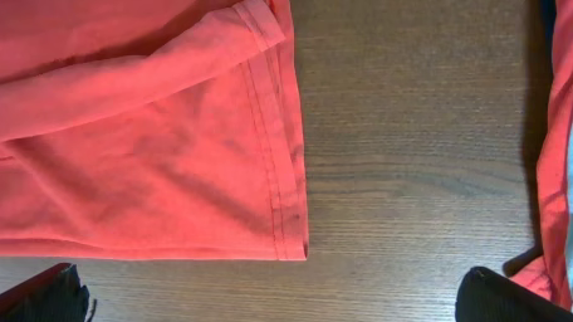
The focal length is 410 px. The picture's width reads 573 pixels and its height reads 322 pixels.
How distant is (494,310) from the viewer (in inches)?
3.35

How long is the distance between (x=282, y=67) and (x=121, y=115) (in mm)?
119

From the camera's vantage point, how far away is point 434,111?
0.263m

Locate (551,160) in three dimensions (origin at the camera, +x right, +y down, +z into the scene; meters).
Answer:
(0.154, -0.001, 0.243)

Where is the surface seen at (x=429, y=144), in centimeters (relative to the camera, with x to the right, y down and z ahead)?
(9.2, -1.1, 26.6)

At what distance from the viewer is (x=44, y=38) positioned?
0.287m

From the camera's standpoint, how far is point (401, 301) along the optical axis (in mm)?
283

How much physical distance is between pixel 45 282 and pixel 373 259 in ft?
0.760

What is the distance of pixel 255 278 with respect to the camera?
0.294 metres

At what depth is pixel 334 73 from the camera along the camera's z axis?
10.51 inches

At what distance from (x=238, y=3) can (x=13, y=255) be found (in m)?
0.253

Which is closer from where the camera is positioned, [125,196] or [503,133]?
[503,133]

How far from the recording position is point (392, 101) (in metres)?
0.265

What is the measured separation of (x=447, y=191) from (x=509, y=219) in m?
0.042

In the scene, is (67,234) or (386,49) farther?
(67,234)

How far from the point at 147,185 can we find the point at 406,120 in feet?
0.594

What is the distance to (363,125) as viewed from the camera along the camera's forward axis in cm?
27.0

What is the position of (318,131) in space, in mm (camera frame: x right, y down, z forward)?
(21, -20, 274)

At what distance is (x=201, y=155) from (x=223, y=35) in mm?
81

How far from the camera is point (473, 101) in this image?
25.9 centimetres
